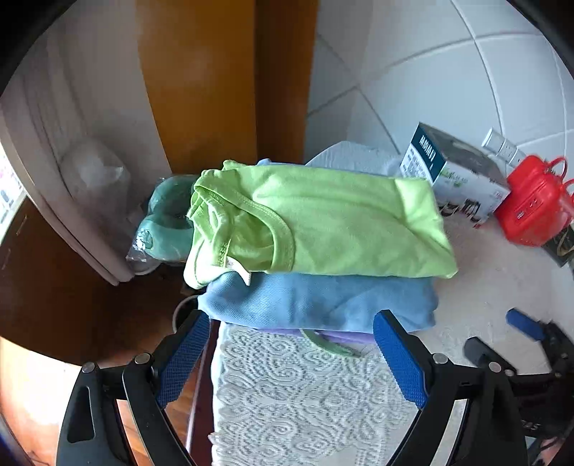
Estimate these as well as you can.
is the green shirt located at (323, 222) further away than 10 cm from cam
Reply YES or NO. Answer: YES.
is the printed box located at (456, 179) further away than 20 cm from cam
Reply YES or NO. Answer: YES.
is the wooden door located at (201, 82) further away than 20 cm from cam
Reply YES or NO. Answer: YES.
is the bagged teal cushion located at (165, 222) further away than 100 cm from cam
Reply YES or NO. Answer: NO.
